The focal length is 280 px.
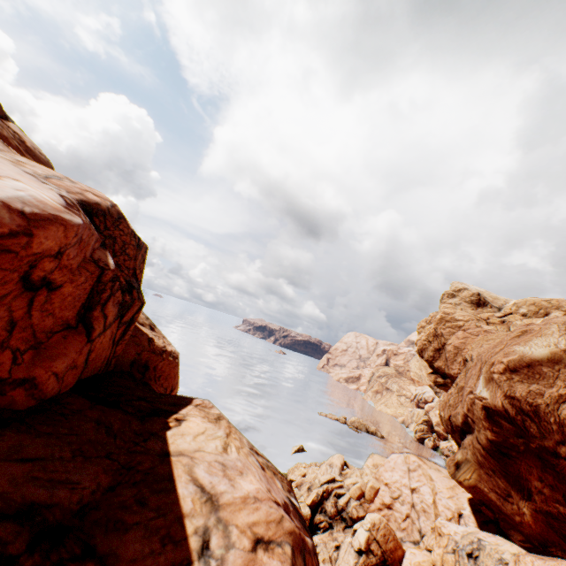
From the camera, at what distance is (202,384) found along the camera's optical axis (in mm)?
69000

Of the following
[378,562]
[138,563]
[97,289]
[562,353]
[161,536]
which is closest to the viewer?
[138,563]

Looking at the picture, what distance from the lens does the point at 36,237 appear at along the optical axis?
6871 mm

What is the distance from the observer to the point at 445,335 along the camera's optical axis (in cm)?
5675

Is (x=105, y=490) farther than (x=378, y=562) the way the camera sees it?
No

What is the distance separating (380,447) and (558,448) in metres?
56.4

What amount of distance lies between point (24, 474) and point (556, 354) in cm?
2425

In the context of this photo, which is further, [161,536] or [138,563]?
[161,536]

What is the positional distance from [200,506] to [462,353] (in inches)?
2259

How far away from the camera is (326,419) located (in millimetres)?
72812

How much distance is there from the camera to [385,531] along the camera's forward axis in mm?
25219

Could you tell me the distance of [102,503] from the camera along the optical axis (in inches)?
260

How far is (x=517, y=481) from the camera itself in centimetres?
1867

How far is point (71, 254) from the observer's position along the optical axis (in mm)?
8602

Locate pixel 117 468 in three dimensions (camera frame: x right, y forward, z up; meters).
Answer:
(-4.48, 7.64, -5.00)

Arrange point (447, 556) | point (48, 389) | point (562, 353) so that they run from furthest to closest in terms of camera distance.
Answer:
point (447, 556)
point (562, 353)
point (48, 389)

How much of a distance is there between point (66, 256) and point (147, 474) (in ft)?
21.9

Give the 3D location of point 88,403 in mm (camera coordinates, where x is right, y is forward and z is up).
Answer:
(-6586, 9602, -4096)

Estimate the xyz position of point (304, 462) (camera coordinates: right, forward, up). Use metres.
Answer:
(3.52, 46.03, -29.13)

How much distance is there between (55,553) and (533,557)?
26117mm

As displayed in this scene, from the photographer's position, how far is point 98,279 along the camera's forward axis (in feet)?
35.3

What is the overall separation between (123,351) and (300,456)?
41.3 m

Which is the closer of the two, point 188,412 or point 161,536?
point 161,536
